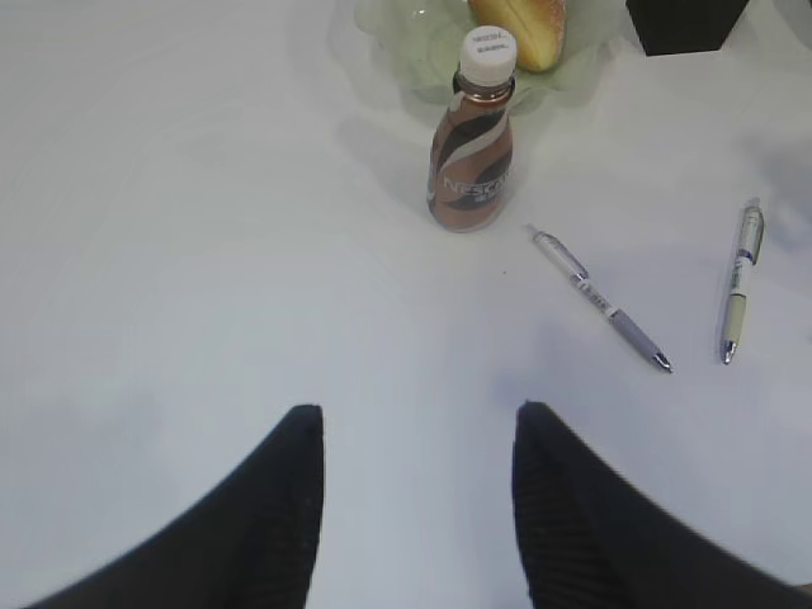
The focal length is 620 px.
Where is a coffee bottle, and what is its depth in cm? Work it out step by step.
Position in the image: (472, 146)
Opposite edges: (439, 124), (510, 133)
Size in the image = sqrt((510 - 439)^2 + (133 - 124)^2) = 72 px
Real size: about 4.6 cm
Depth = focal length * real size / size in the image = 620 * 4.6 / 72 = 39.6 cm
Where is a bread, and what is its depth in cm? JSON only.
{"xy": [537, 22], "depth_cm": 51.3}
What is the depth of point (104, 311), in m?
0.45
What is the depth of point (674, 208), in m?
0.50
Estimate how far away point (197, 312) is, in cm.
45.2
